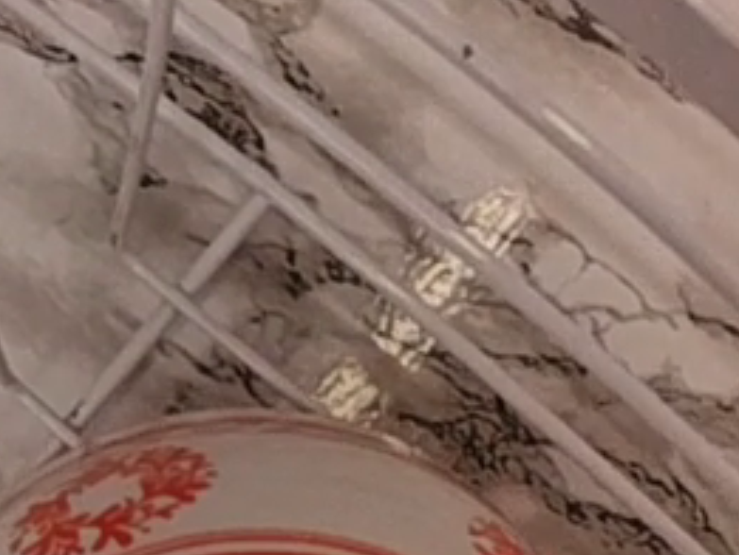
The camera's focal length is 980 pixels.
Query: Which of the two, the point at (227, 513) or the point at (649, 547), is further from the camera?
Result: point at (649, 547)
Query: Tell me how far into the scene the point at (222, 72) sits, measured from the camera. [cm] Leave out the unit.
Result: 18.6
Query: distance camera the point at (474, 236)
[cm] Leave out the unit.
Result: 18.7
